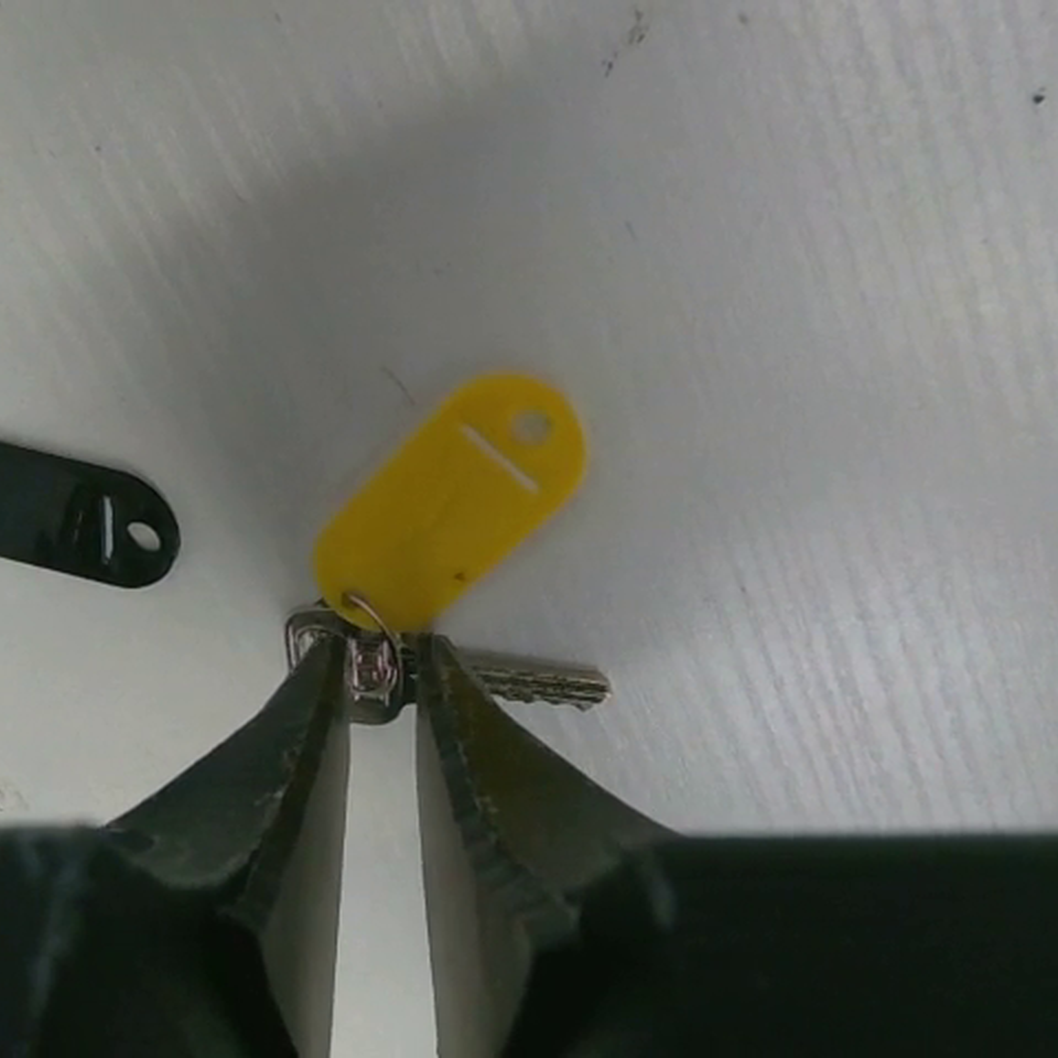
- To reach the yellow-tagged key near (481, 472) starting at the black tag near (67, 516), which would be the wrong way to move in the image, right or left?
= left
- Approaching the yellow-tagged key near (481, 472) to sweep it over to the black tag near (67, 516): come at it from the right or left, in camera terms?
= right
